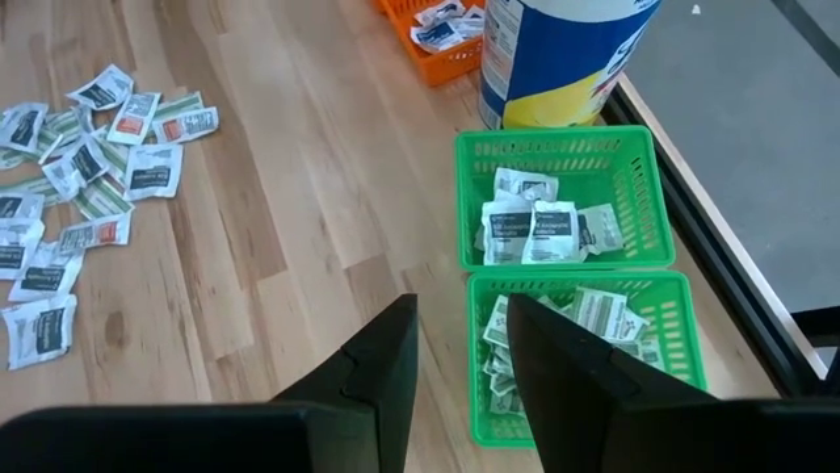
With a dark bar growing down from the image's top, would the white printed packet near column 40, row 321 stay uncovered longer than the white antiseptic packet near column 152, row 172? yes
Which half of a non-mirrored copy of this photo contains the white antiseptic packet near column 152, row 172, left or right? left
To tow the white antiseptic packet near column 152, row 172 toward the nearer side edge of the picture, do you pull it right? no
